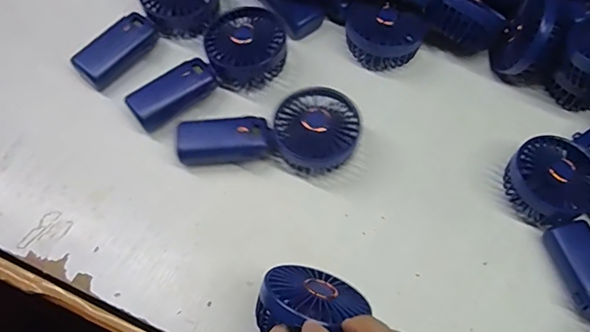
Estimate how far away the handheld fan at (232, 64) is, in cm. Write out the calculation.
Endpoints: (145, 130), (282, 21)
Actual size ≈ 18.4 cm
Size in pixels = √((282 - 145)² + (130 - 21)²) = 175 px
Focal length ≈ 480 px
Distance = focal length × actual size / size in pixels = 480 × 18.4 / 175 = 50.5 cm
